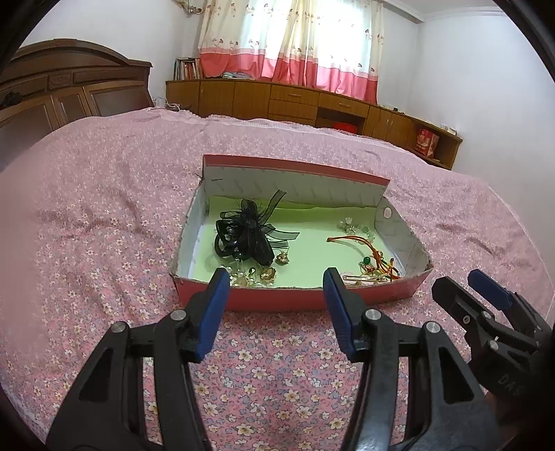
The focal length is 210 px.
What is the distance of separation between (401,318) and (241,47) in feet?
10.109

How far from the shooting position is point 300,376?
5.44 inches

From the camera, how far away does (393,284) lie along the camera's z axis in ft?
0.587

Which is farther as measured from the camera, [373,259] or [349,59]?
[349,59]

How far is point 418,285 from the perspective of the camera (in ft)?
0.665

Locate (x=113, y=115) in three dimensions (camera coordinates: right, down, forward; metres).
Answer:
(-1.065, -0.702, 0.980)

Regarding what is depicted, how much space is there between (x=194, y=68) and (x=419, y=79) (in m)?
3.425

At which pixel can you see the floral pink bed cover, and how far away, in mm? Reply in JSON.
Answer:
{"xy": [104, 243], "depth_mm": 212}

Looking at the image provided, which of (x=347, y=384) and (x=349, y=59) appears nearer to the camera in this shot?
(x=347, y=384)

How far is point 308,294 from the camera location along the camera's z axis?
16.4 centimetres

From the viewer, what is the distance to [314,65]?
2265mm

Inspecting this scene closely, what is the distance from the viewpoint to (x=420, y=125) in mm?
2086

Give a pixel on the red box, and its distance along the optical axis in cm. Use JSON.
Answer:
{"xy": [298, 298], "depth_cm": 16.9}

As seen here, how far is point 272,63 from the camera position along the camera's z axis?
2287mm

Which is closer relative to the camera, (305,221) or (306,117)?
(305,221)

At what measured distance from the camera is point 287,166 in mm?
274

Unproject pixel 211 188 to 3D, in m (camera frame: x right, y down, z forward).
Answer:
(-0.086, -0.045, 0.281)

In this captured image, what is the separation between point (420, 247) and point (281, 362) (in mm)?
220

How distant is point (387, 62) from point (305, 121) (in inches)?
74.43
